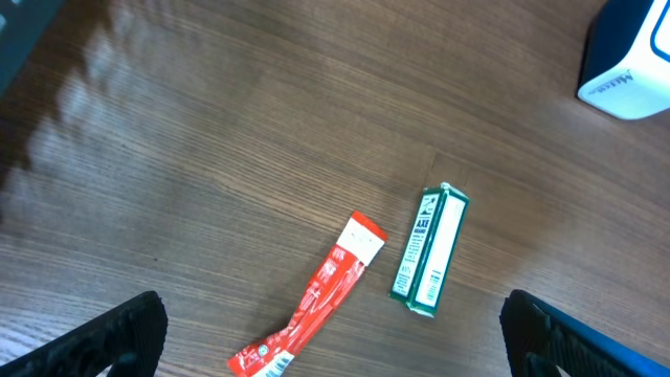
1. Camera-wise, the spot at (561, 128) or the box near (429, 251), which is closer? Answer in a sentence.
Of the spot at (561, 128) and the box near (429, 251), the one in front from the camera's view is the box near (429, 251).
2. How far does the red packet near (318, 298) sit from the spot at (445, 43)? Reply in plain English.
Straight-line distance, the spot at (445, 43) to the red packet near (318, 298): 258 millimetres.
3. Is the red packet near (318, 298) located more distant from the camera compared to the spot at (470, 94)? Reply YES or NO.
NO
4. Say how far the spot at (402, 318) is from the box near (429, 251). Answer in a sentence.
A straight line from the spot at (402, 318) to the box near (429, 251) would be 65 millimetres long.
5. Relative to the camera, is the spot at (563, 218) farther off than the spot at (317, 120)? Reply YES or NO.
YES
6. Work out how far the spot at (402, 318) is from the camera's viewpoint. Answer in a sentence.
The distance between the camera and the spot at (402, 318) comes out to 278 millimetres.
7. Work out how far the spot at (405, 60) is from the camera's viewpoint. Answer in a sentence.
The z-distance from the camera to the spot at (405, 60) is 307 millimetres.
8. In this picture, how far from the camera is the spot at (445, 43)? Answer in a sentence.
The camera sees the spot at (445, 43) at a depth of 321 millimetres.
